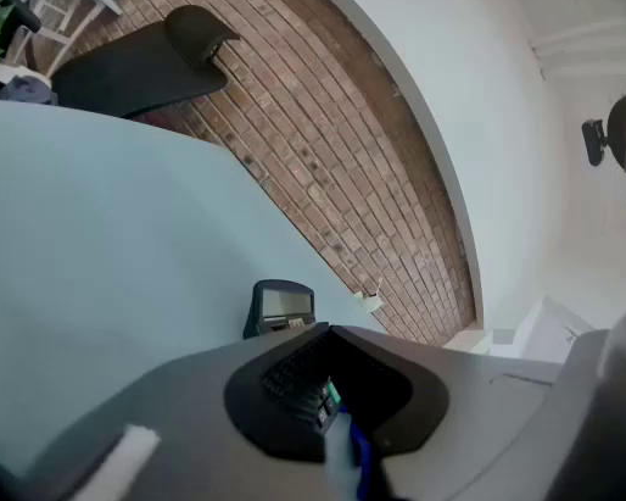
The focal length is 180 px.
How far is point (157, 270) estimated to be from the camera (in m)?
0.135

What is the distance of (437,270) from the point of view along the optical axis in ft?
3.186

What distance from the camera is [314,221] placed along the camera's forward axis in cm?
74.2

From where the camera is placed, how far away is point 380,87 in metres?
0.547

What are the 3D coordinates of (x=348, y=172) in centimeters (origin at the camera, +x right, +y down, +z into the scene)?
(14.0, -30.9, 68.0)

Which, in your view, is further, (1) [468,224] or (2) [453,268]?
(2) [453,268]

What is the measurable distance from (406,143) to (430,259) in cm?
64.0

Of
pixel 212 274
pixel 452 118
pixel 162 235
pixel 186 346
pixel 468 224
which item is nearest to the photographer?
pixel 186 346

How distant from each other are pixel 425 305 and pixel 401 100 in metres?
1.183

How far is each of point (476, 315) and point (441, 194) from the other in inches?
47.59

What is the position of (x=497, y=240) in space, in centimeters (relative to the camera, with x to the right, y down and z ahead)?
(104.9, -3.8, 76.5)

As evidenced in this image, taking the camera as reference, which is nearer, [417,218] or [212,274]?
[212,274]

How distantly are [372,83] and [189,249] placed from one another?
2.714ft

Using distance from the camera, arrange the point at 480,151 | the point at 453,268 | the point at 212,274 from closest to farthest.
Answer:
the point at 212,274 < the point at 480,151 < the point at 453,268

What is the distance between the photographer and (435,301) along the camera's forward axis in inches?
42.75

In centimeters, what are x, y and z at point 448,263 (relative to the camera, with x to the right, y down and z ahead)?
(83.2, 9.4, 96.7)

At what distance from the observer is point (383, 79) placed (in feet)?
1.748

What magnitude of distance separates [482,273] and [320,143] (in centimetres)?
115.6

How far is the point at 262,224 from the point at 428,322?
4.415 ft

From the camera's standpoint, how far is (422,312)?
3.625 feet

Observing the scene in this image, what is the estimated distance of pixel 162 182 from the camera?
0.637 feet

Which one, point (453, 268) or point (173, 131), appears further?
point (453, 268)

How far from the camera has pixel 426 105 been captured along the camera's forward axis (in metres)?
0.477
